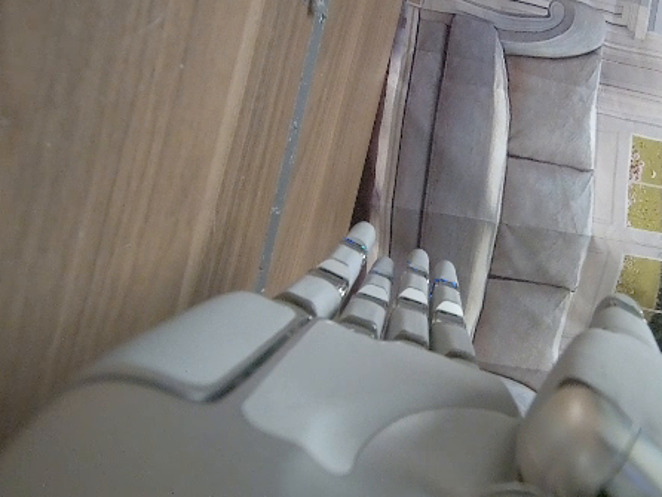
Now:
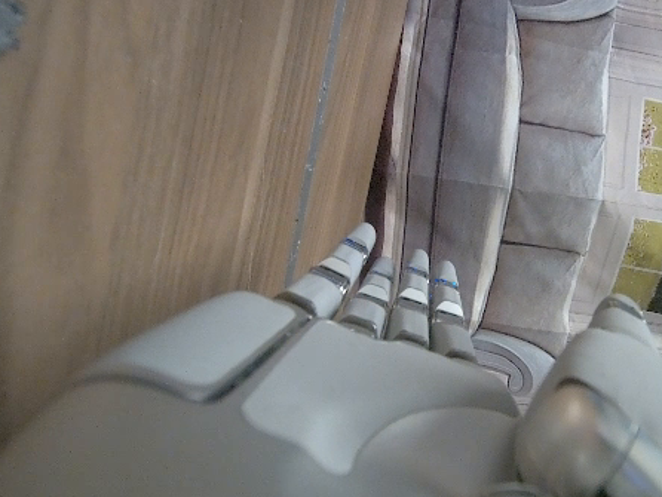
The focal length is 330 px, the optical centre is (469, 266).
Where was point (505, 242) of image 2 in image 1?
[492, 276]
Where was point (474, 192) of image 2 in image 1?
[460, 225]
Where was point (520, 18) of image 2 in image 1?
[508, 53]
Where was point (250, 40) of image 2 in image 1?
[194, 85]
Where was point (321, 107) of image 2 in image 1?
[291, 146]
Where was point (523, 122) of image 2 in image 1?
[511, 156]
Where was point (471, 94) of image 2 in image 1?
[458, 127]
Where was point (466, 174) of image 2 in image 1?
[453, 207]
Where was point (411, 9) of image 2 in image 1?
[399, 42]
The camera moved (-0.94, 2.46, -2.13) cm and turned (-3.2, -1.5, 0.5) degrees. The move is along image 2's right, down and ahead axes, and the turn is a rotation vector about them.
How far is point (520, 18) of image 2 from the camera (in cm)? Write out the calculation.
Match in image 1: (508, 53)
Lens distortion: small, but non-square pixels can throw off triangulation
Depth ~ 55.3 cm
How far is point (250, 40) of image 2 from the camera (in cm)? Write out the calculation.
Match in image 1: (194, 85)
Lens distortion: small, but non-square pixels can throw off triangulation
Depth ~ 17.5 cm
